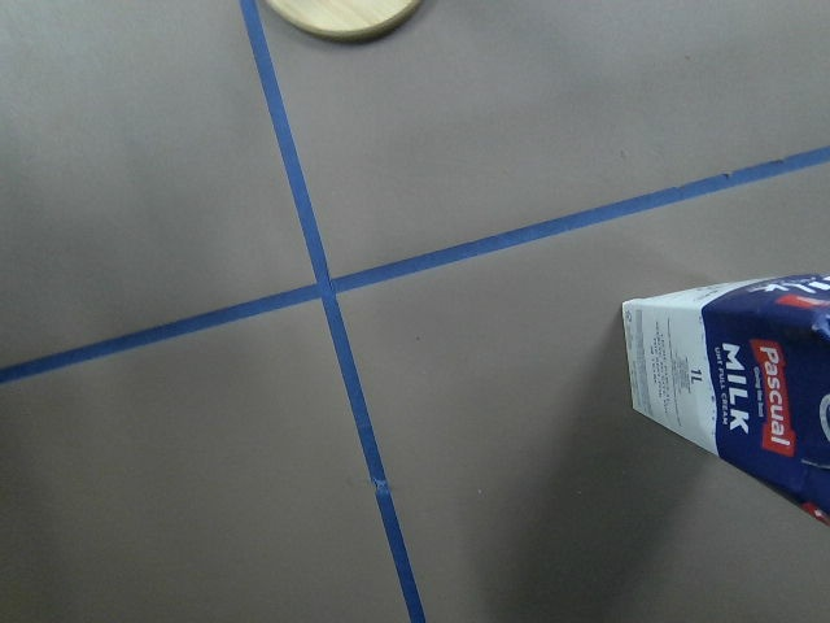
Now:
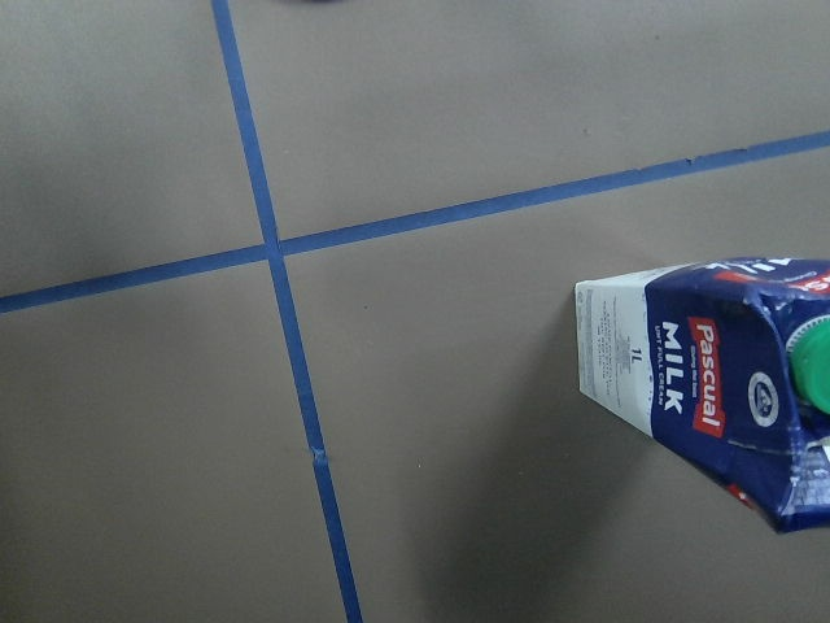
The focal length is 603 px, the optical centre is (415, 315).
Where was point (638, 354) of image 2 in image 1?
[698, 375]
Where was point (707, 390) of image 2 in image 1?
[774, 409]
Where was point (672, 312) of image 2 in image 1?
[732, 334]
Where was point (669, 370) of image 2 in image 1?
[732, 390]
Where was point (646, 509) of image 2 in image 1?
[707, 521]
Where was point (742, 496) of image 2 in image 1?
[818, 513]
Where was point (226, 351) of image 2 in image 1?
[285, 388]
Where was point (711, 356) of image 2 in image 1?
[776, 377]
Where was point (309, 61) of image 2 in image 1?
[350, 106]
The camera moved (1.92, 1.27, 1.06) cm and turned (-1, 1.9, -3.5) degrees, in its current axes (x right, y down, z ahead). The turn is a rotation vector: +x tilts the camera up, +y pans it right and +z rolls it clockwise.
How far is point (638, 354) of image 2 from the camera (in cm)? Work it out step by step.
Match in image 1: (698, 375)
Lens distortion: small
With the camera's turn undone = (698, 375) rotated by (1, -1.9, 3.5) degrees = (670, 380)
Parallax in x = 670 - 638 = 32 px
Pixels from centre = 670 - 415 = 255 px
Depth = (focal length * move right - pixels from centre * move ahead) / parallax = (603 * 1.92 - 255 * 1.06) / 32 = (1157.76 - 270.3) / 32 = 887.46 / 32 = 27.7 cm
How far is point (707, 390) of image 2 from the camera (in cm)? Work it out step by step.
Match in image 1: (774, 409)
Lens distortion: small
With the camera's turn undone = (774, 409) rotated by (1, -1.9, 3.5) degrees = (741, 417)
Parallax in x = 741 - 707 = 34 px
Pixels from centre = 741 - 415 = 326 px
Depth = (focal length * move right - pixels from centre * move ahead) / parallax = (603 * 1.92 - 326 * 1.06) / 34 = (1157.76 - 345.56) / 34 = 812.2 / 34 = 23.9 cm
